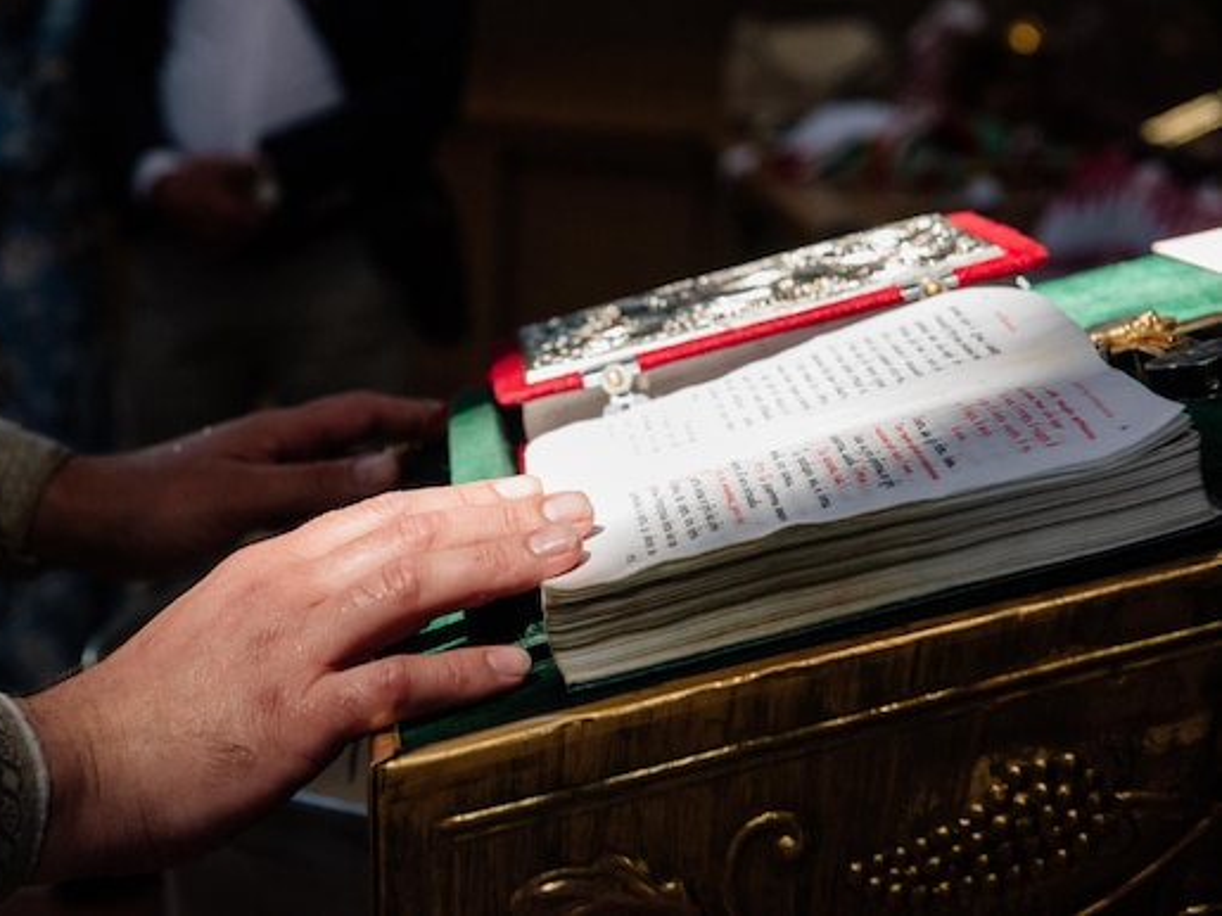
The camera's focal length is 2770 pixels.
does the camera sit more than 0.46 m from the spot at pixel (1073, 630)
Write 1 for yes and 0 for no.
1

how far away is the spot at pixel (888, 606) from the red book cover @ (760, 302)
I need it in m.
around 0.249 m

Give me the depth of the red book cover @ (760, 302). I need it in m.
around 1.110 m

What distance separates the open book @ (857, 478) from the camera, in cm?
around 90.4 cm

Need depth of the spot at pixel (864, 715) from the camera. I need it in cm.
around 87.7 cm

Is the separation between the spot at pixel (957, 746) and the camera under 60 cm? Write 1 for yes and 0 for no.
0

